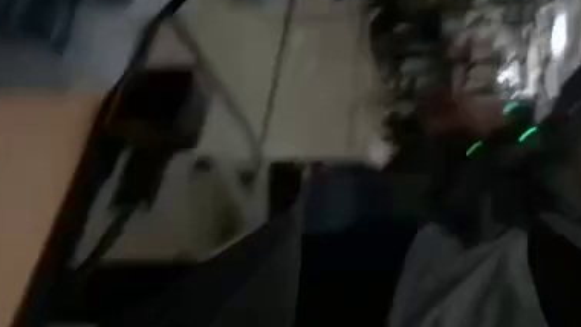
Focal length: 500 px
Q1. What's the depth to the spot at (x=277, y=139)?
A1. 101.8 inches.

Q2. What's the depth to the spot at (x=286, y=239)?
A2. 3.7 inches.

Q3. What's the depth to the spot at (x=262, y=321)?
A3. 3.3 inches.

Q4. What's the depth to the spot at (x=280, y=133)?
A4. 103.6 inches.

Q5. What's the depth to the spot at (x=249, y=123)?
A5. 92.6 inches.

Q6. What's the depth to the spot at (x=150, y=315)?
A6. 2.5 inches.

